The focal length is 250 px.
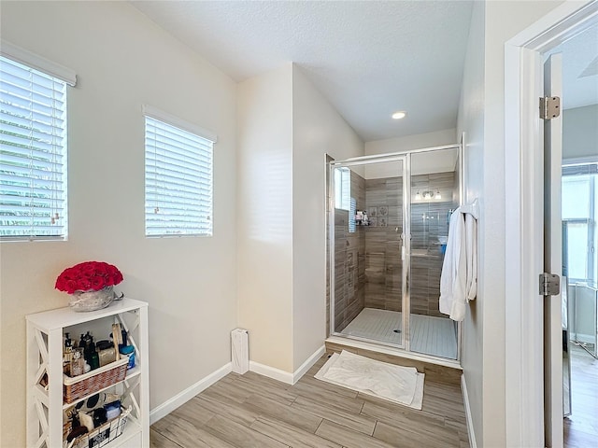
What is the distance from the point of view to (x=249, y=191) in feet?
7.93

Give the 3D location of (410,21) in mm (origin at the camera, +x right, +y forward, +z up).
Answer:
(797, 1780, 1443)

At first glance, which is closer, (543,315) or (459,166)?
(543,315)

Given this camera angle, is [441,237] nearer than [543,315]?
No

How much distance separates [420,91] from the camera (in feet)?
8.95

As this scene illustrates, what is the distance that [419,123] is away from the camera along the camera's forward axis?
11.8 ft

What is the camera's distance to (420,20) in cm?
176

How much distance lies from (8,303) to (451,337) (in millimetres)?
3620

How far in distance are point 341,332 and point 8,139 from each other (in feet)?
10.1

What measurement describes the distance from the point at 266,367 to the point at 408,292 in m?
1.68

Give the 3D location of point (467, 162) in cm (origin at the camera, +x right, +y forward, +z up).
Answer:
(136, 201, 49)

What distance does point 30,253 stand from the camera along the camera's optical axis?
1209 millimetres

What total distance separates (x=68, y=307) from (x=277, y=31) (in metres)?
2.22

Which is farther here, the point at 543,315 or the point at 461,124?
the point at 461,124

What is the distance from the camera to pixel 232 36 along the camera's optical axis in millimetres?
1898

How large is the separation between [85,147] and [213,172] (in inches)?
37.1

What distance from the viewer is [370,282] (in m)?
3.62

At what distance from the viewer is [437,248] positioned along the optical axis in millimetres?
3193

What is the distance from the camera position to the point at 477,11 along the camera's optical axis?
4.75ft

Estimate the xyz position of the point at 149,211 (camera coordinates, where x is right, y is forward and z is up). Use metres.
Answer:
(-1.05, 1.75, 0.09)

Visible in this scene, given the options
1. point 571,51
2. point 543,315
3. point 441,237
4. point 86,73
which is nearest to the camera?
point 543,315

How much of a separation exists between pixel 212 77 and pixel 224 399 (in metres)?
2.74

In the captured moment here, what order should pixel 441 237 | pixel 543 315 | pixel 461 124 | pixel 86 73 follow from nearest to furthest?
pixel 543 315
pixel 86 73
pixel 461 124
pixel 441 237
